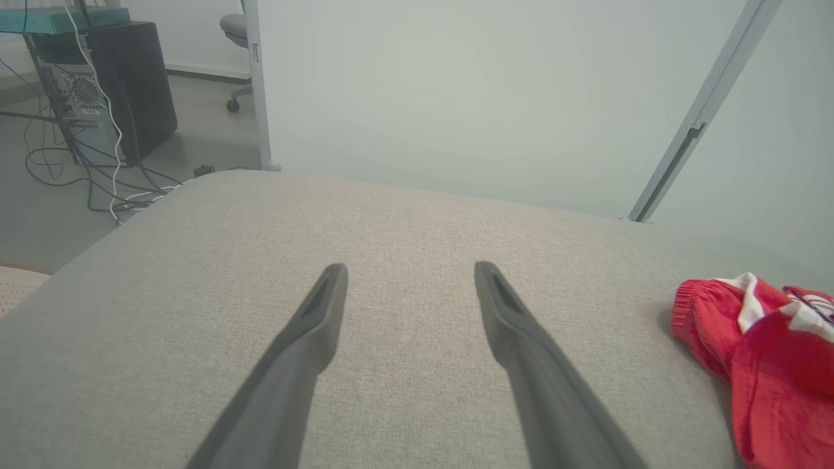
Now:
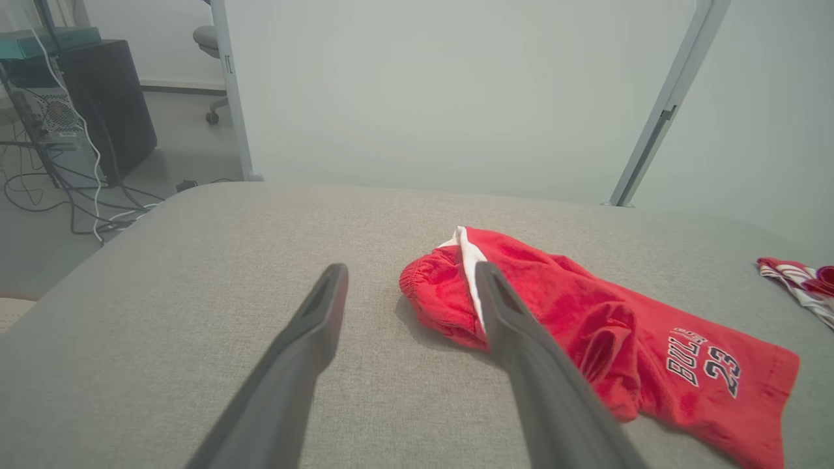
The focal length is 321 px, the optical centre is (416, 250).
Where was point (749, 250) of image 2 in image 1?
[771, 276]
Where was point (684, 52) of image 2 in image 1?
[717, 70]
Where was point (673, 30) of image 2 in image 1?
[708, 46]
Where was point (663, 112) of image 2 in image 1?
[691, 130]
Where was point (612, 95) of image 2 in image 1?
[640, 109]
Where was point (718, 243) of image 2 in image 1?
[743, 267]
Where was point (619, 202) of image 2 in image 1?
[638, 217]
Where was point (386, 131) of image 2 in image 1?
[408, 130]
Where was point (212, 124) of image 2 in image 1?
[232, 112]
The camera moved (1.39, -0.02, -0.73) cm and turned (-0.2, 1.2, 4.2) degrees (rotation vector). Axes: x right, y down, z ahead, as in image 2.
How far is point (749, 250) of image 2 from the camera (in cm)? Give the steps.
Match in image 1: (771, 276)
Lens distortion: too large to triangulate
Depth ~ 46.3 cm
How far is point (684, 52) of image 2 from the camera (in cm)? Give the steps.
Match in image 1: (717, 70)
Lens distortion: too large to triangulate
Depth ~ 66.8 cm
